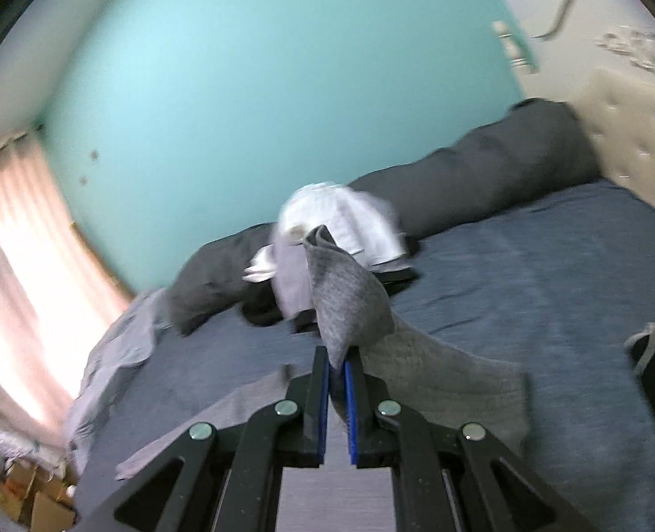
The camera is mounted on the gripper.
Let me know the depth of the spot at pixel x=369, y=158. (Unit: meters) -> That's 1.026 meters.
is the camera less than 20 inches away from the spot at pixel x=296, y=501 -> yes
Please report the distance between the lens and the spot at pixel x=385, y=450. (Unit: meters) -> It's roughly 0.061 meters from the lens.
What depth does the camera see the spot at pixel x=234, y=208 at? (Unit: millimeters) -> Maybe 1251 millimeters.
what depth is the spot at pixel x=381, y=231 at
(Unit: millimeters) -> Roughly 744 millimeters.
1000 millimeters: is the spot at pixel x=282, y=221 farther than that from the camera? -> no
